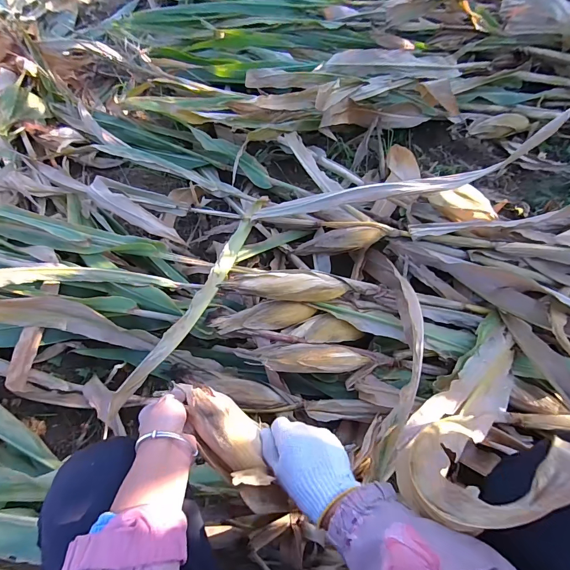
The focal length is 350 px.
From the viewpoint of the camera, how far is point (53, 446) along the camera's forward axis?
754 millimetres

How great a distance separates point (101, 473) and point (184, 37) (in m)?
1.590

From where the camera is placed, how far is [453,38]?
127.6 centimetres

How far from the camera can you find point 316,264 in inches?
36.73

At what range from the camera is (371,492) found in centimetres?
35.6

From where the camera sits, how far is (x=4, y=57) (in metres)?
1.216

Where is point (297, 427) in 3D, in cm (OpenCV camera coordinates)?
(1.6, 17.9, 44.3)

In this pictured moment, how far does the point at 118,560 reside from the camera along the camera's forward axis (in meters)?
0.280

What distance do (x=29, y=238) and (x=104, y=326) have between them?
0.314 meters

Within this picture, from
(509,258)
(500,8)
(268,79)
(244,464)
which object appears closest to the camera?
(244,464)

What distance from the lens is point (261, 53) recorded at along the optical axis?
4.338ft

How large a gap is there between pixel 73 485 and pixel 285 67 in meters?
1.304

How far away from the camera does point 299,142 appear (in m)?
1.045

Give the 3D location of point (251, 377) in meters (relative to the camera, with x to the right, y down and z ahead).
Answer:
(-0.075, 0.206, 0.784)

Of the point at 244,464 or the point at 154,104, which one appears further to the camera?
the point at 154,104

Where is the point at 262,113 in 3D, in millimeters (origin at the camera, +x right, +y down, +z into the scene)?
(-65, -499, 1026)

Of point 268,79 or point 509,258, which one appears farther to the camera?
point 268,79

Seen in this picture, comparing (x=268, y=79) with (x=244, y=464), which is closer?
(x=244, y=464)

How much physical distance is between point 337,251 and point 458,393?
0.445 m

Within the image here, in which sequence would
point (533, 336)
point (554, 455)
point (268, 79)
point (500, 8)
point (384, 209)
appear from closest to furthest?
1. point (554, 455)
2. point (533, 336)
3. point (384, 209)
4. point (268, 79)
5. point (500, 8)

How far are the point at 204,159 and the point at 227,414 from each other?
90.2 cm

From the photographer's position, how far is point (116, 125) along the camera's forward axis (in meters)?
1.194

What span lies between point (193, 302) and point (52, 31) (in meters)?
1.799
